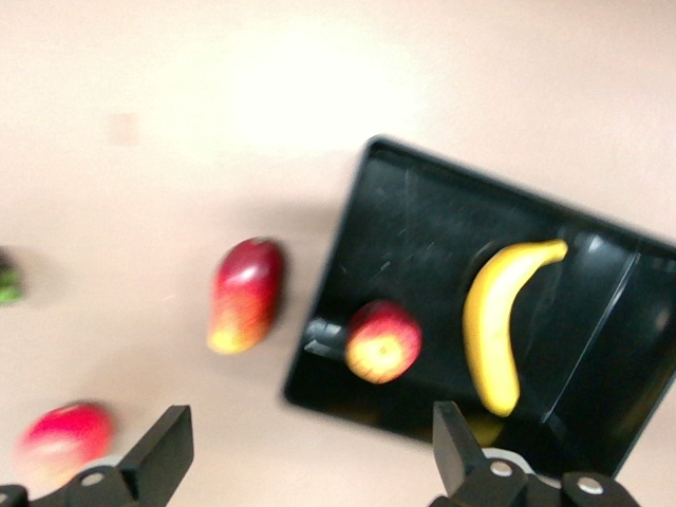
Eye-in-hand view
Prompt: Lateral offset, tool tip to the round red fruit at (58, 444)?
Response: Left: 27.7 centimetres

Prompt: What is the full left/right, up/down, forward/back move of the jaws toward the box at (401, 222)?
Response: Right: 7.0 centimetres, then up: 7.6 centimetres, then forward: 25.3 centimetres

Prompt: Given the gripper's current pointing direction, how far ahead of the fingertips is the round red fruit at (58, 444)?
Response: Approximately 23.4 centimetres

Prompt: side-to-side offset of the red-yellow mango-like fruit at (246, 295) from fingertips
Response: Left: 7.6 centimetres

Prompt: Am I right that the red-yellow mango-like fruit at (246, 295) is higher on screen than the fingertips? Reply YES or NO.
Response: YES

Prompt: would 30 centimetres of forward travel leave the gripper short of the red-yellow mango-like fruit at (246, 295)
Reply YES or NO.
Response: NO

